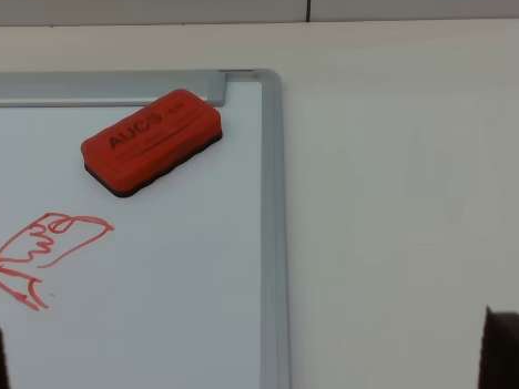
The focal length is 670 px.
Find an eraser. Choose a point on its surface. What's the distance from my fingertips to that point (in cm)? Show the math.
Where the fingertips would meet: pixel (245, 355), depth ≈ 12.0 cm
Eraser: pixel (136, 151), depth ≈ 52.2 cm
Ahead = object depth - fingertip depth = 52.2 - 12.0 = 40.2 cm
Right of the fingertips ≈ -6.9 cm
Down from the fingertips ≈ -5.6 cm
Total distance = √(ahead² + right² + down²) = √(40.2² + (-6.9)² + (-5.6)²) = 41.2 cm
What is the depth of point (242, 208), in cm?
50.0
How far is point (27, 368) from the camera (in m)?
0.415
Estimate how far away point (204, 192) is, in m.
0.515
